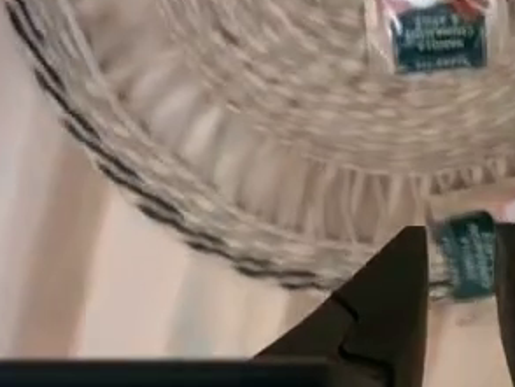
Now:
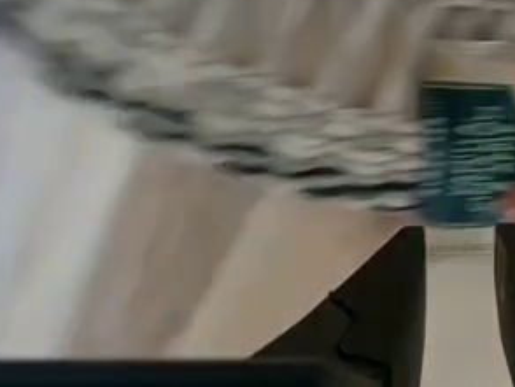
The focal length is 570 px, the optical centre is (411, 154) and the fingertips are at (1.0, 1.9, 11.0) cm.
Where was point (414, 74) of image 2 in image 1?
[427, 218]
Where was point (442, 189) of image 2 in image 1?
[462, 277]
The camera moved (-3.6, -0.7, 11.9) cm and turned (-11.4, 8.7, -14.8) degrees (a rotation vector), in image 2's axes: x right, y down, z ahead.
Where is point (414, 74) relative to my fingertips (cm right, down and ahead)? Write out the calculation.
Same point in image 1: (427, 218)
Lens distortion: small
With the camera's turn undone = (427, 218) rotated by (11.4, -8.7, 14.8) degrees = (338, 96)
Parallax in x = 338 - 414 = -76 px
Pixels from centre = 338 - 411 = -73 px
Depth = (focal length * move right - pixels from centre * move ahead) / parallax = (570 * (-3.6) - (-73) * 11.9) / (-76) = (-2052 - (-868.7)) / (-76) = -1183.3 / (-76) = 15.6 cm
Right of the camera = (x - centre x) * depth / focal length = (414 - 411) * 15.6 / 570 = 0.1 cm
Down from the camera = (y - centre y) * depth / focal length = (74 - 154) * 15.6 / 570 = -2.2 cm
Offset = (right, down, depth) - fingertips = (0.1, -2.2, 15.6) - (1.0, 1.9, 11.0) = (-0.9, -4.1, 4.6) cm
Is that point where the fingertips would close? no
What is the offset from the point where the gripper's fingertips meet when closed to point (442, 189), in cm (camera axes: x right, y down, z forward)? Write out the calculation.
Same point in image 1: (462, 277)
Lens distortion: small
With the camera's turn undone = (462, 277) rotated by (11.4, -8.7, 14.8) degrees = (358, 160)
Parallax in x = 358 - 442 = -84 px
Pixels from centre = 358 - 411 = -53 px
Depth = (focal length * move right - pixels from centre * move ahead) / parallax = (570 * (-3.6) - (-53) * 11.9) / (-84) = (-2052 - (-630.7)) / (-84) = -1421.3 / (-84) = 16.9 cm
Right of the camera = (x - centre x) * depth / focal length = (442 - 411) * 16.9 / 570 = 0.9 cm
Down from the camera = (y - centre y) * depth / focal length = (189 - 154) * 16.9 / 570 = 1.0 cm
Offset = (right, down, depth) - fingertips = (0.9, 1.0, 16.9) - (1.0, 1.9, 11.0) = (-0.1, -0.9, 5.9) cm
Is that point where the fingertips would close? no
